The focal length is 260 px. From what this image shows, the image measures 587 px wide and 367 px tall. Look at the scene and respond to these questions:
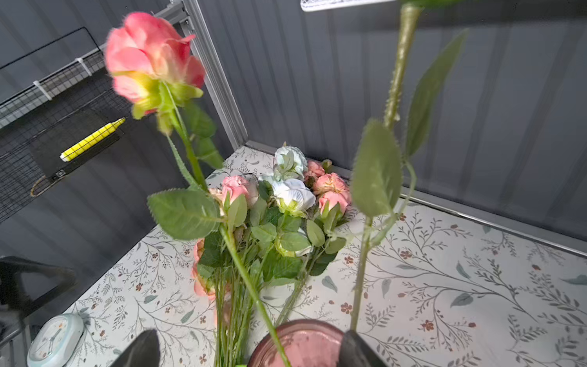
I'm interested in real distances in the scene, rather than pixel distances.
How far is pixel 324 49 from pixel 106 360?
2.226ft

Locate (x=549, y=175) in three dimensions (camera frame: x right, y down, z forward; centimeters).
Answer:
(34.6, -0.8, 43.1)

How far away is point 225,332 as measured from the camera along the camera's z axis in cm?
40.3

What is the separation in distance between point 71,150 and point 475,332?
65.4 centimetres

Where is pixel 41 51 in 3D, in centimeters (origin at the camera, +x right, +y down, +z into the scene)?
(-47.9, -23.8, 43.6)

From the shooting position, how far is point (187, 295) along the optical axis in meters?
0.496

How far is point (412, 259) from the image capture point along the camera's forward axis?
18.26 inches

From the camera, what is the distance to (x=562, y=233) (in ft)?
1.550

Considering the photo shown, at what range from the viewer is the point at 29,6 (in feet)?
1.348

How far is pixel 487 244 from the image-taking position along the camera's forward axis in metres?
0.460

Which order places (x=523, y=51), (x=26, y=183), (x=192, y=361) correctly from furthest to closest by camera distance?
(x=26, y=183) → (x=192, y=361) → (x=523, y=51)

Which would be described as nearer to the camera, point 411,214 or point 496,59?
point 496,59

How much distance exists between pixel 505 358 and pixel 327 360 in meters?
0.277

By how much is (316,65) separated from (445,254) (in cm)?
38.3

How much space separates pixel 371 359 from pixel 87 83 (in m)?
0.664

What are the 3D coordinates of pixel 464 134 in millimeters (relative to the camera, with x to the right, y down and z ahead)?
(257, -70, 462)

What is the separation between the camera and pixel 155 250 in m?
0.597

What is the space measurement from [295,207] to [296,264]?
96 millimetres

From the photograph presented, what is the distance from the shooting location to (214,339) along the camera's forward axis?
1.398 ft

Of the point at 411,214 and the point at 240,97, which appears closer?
the point at 411,214

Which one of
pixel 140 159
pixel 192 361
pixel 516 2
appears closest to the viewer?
pixel 516 2

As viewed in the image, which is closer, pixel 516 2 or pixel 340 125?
pixel 516 2

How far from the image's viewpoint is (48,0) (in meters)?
0.430
